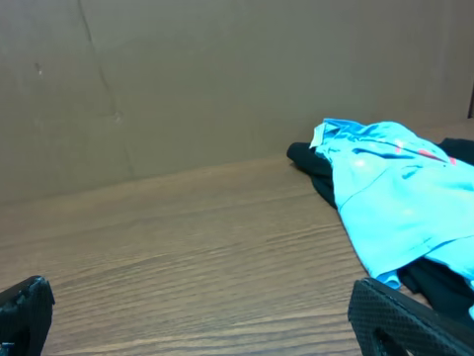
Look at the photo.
fingertip-to-light blue garment at <424, 207> distance: 334 millimeters
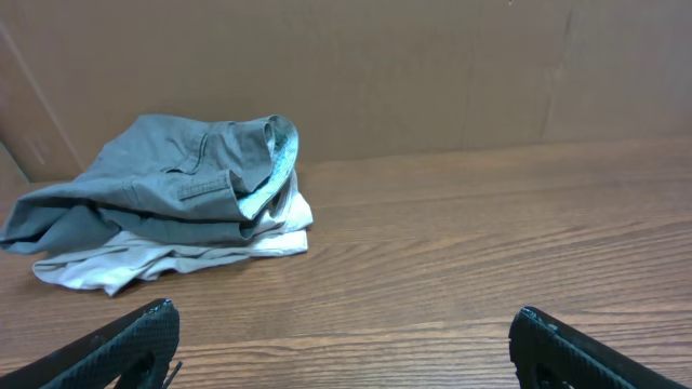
fingertip-to-grey cloth at <181, 182> distance: 292 millimeters
